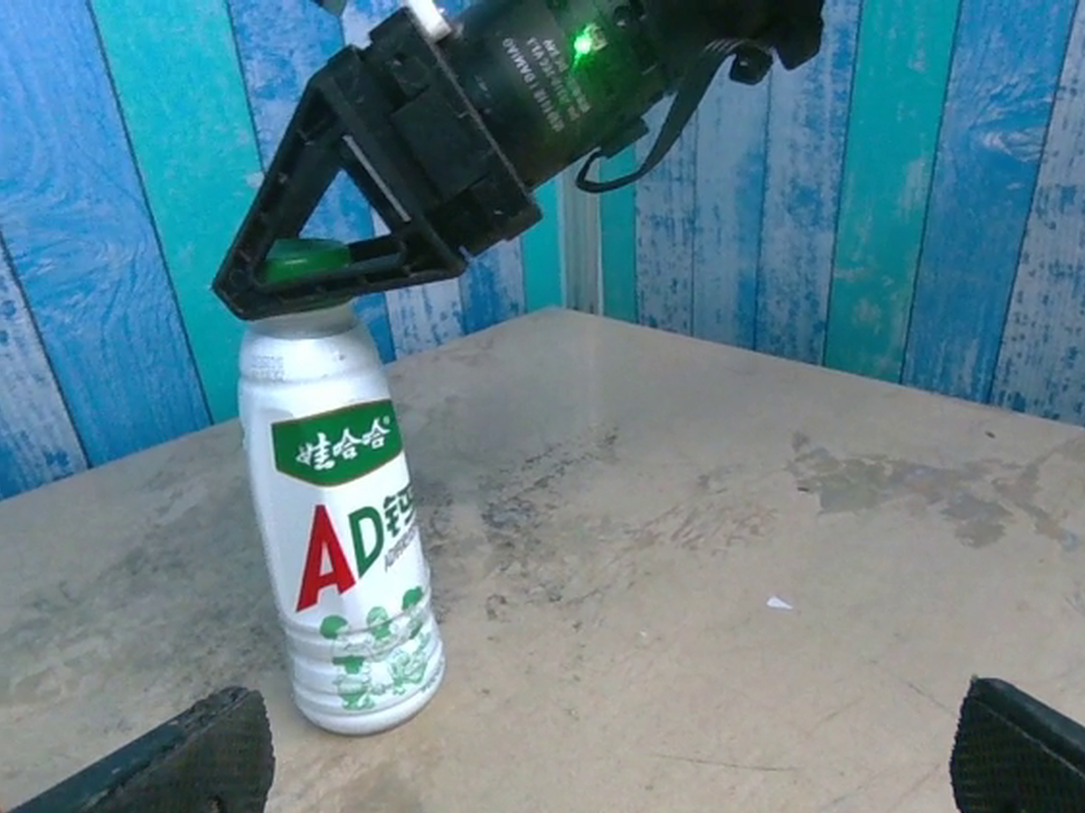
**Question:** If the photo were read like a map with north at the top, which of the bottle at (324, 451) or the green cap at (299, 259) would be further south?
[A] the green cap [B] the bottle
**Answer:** B

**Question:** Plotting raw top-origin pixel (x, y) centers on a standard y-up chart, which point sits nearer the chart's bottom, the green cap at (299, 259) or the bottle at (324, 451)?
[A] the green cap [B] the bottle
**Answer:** A

